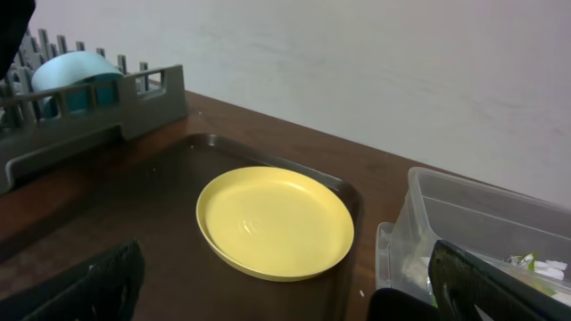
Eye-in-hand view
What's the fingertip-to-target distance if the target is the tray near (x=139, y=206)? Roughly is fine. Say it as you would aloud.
two hundred ninety-four millimetres
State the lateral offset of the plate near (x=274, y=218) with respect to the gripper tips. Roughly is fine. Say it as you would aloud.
twelve millimetres to the left
